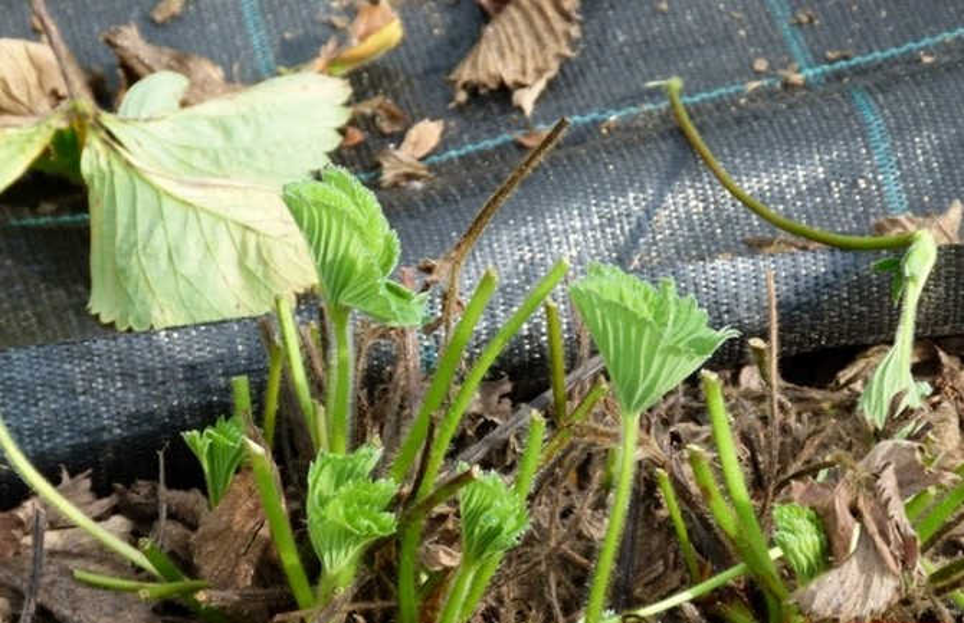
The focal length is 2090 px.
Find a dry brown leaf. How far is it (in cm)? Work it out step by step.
Location: (164, 59)
Opposite edges: (104, 41), (236, 89)
Span in the image = √((236 − 104)² + (89 − 41)²) = 140 px
Real span ≈ 3.9 cm
Depth = focal length × real span / span in the image = 2090 × 3.9 / 140 = 58.2 cm
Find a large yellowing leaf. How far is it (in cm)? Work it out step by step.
Location: (203, 199)
Opposite edges: (99, 317), (312, 75)
Span in the image = √((312 − 99)² + (317 − 75)²) = 322 px
Real span ≈ 7.8 cm
Depth = focal length × real span / span in the image = 2090 × 7.8 / 322 = 50.6 cm
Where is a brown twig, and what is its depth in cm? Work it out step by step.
Location: (479, 225)
Opposite edges: (436, 325), (563, 118)
Span in the image = √((563 − 436)² + (325 − 118)²) = 243 px
Real span ≈ 4.6 cm
Depth = focal length × real span / span in the image = 2090 × 4.6 / 243 = 39.6 cm
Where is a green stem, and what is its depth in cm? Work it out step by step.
Location: (756, 205)
Opposite edges: (664, 84), (899, 248)
Span in the image = √((899 − 664)² + (248 − 84)²) = 287 px
Real span ≈ 6.8 cm
Depth = focal length × real span / span in the image = 2090 × 6.8 / 287 = 49.5 cm
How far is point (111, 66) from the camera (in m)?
0.593
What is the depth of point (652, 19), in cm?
59.7
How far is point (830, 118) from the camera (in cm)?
53.5
